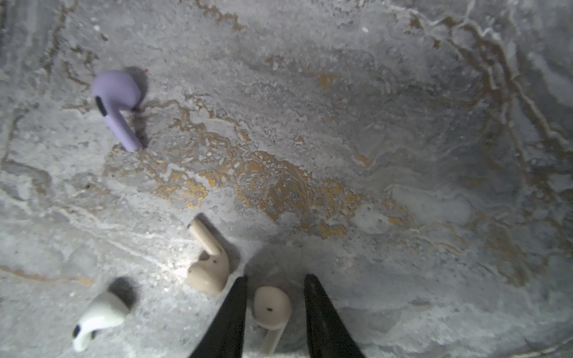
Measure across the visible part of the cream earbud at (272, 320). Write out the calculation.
Real size ≈ 1.6 cm
Edge pixels: (253, 319), (288, 321)
Size in the image = √((288 − 253)² + (321 − 319)²) = 35 px
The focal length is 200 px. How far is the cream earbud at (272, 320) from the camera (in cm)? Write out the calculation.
Distance from the camera = focal length × real size ÷ size in the image = 200 × 1.6 ÷ 35 = 9.1 cm
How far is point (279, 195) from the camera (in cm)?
9.5
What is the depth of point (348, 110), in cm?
9.3
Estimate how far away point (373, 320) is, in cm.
9.7
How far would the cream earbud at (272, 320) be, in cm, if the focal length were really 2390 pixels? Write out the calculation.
Distance from the camera = focal length × real size ÷ size in the image = 2390 × 1.6 ÷ 35 = 109.3 cm
